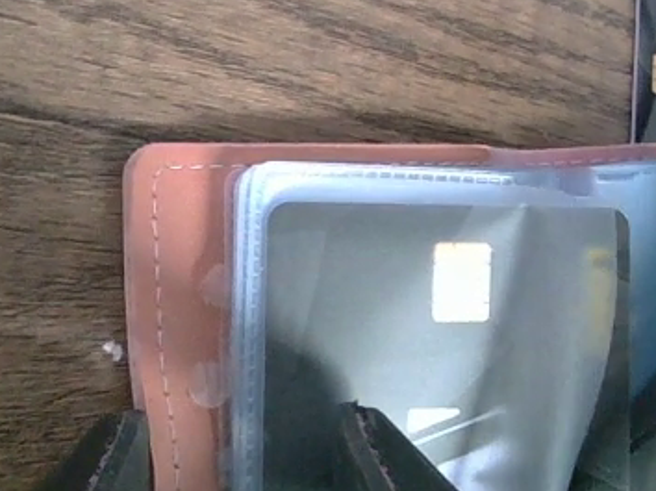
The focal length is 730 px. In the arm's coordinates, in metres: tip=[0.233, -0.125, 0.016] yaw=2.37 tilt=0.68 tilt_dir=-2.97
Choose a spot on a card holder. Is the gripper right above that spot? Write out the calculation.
Card holder: at (176, 295)
Going straight down, the gripper lands at: (243, 454)
Offset right in the picture: about -0.007 m
Offset up in the picture: about 0.021 m
Picture right, in the arm's axes = (cos(yaw), sin(yaw)) = (cos(2.37), sin(2.37)) = (-0.717, 0.697)
Picture up, in the arm's axes = (-sin(yaw), cos(yaw)) = (-0.697, -0.717)
Move = offset right * picture right + offset up * picture up = -0.007 * (-0.717, 0.697) + 0.021 * (-0.697, -0.717) = (-0.010, -0.020) m
Target = tip + move = (0.233, -0.125) + (-0.010, -0.020) = (0.223, -0.145) m
Distance to move = sqrt((-0.010)^2 + (-0.020)^2) = 0.022 m
Lined up (within 0.02 m)? 0.022 >= 0.02, so no
